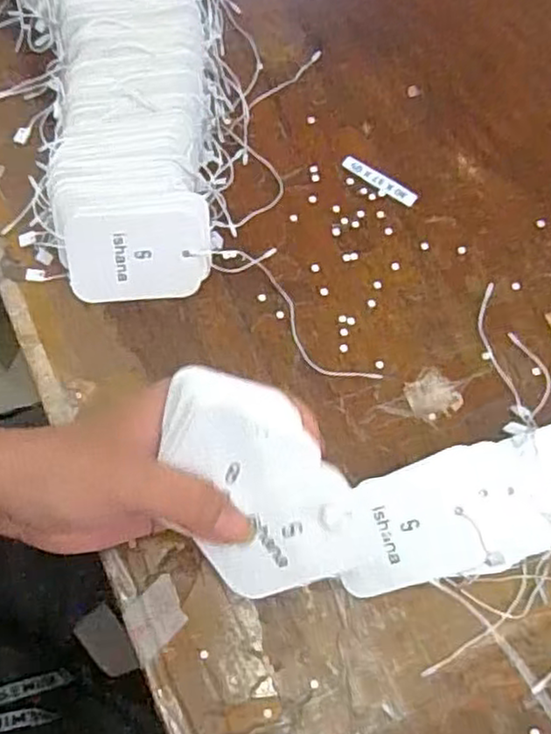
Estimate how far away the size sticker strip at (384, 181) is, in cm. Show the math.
Endpoints: (342, 161), (415, 203)
True size: about 5.0 cm
Size in the image = sqrt((415 - 342)^2 + (203 - 161)^2) = 84 px
Focal length: about 680 px
Distance = focal length * true size / size in the image = 680 * 5.0 / 84 = 40.5 cm
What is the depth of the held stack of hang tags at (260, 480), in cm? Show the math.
Endpoints: (198, 365), (299, 587)
True size: about 9.6 cm
Size in the image = sqrt((299 - 198)^2 + (587 - 365)^2) = 244 px
Distance = focal length * true size / size in the image = 680 * 9.6 / 244 = 26.8 cm
